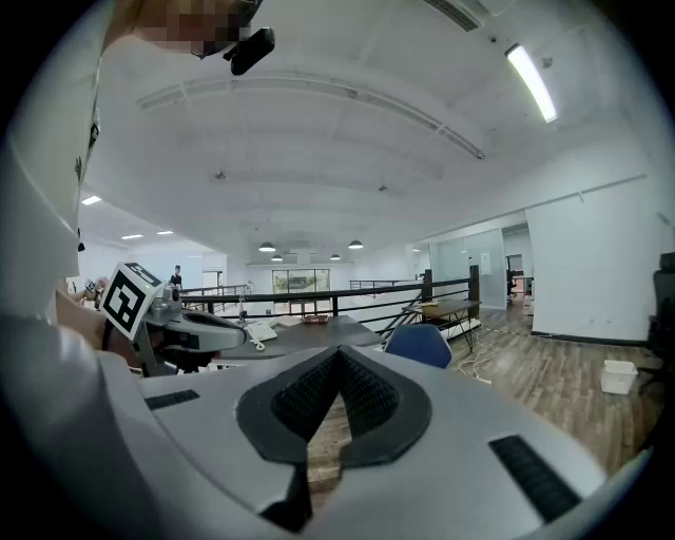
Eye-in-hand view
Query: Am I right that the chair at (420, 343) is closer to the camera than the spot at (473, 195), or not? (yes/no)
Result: yes
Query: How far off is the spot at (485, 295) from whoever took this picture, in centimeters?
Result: Roughly 383.0 cm from the viewpoint.
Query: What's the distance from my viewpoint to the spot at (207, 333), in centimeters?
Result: Roughly 16.7 cm from the viewpoint.
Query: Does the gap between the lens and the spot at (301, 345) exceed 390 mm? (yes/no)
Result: yes
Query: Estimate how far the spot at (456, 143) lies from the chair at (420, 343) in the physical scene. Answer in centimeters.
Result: Roughly 331.6 cm in a straight line.
